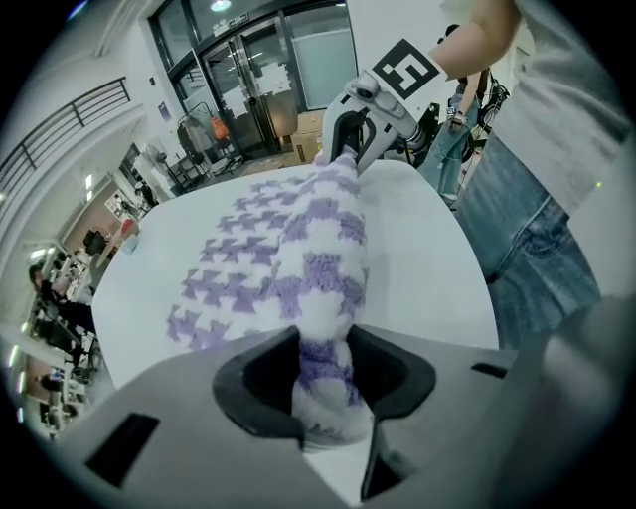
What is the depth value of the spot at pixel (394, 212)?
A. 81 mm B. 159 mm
B
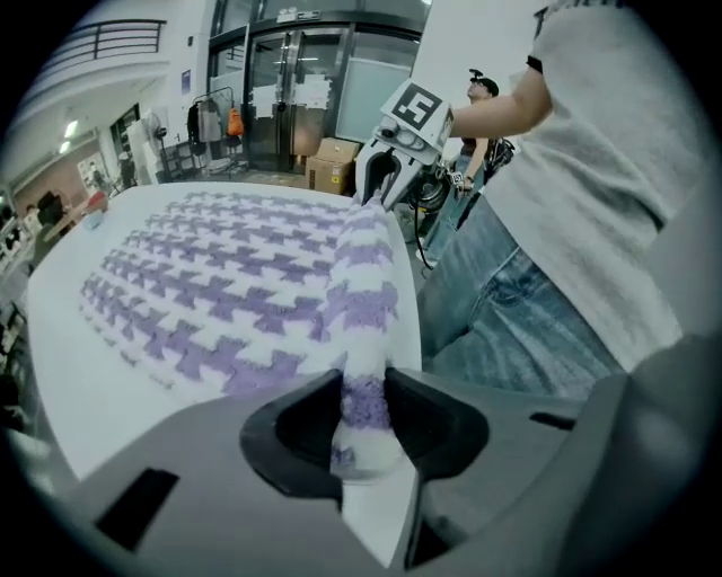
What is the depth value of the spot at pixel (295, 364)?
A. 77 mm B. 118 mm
B
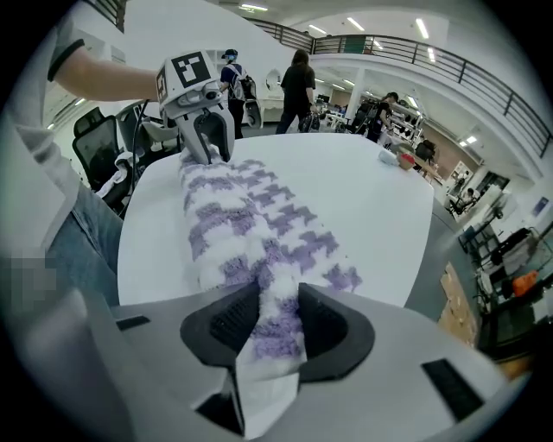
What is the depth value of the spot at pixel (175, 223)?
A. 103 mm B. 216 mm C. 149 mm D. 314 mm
C
